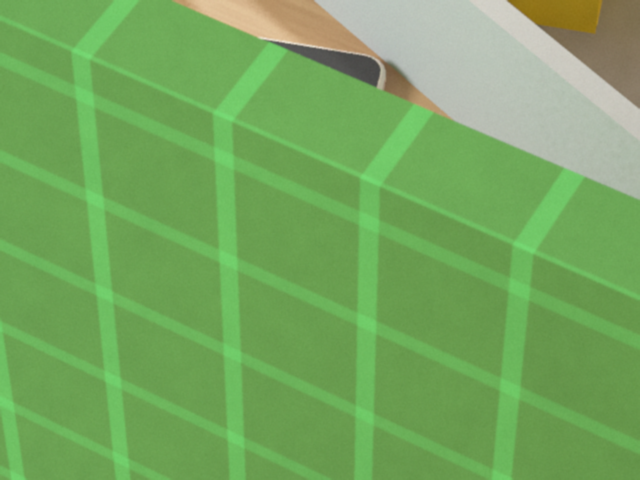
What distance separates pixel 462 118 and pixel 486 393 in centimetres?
62.0

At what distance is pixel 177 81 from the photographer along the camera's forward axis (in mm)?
504

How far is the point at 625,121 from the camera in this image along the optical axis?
40.90 inches

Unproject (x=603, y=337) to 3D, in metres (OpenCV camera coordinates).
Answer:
(0.050, 0.017, 0.486)

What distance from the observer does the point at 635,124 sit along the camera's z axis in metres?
1.038

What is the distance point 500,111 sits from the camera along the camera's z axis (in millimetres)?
1104

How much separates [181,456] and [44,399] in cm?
3.6

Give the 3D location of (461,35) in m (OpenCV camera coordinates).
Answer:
(0.056, -0.081, 1.097)

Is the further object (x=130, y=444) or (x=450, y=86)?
(x=450, y=86)

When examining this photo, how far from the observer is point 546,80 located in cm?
106.3

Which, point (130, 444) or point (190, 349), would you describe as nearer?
point (190, 349)

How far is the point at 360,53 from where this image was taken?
116.1 cm

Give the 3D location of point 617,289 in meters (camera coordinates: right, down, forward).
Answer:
(0.051, 0.008, 0.474)

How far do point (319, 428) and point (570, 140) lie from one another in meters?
0.530

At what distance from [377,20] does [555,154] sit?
106mm

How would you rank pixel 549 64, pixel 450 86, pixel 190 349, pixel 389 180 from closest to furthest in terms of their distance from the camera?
pixel 389 180 < pixel 190 349 < pixel 549 64 < pixel 450 86

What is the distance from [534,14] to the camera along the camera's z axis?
1.162 m

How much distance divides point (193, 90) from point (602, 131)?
0.564 meters

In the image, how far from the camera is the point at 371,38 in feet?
3.797

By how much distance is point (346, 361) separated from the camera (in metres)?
0.535

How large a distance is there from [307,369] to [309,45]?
2.031 feet

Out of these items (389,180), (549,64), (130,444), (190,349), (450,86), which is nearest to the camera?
(389,180)
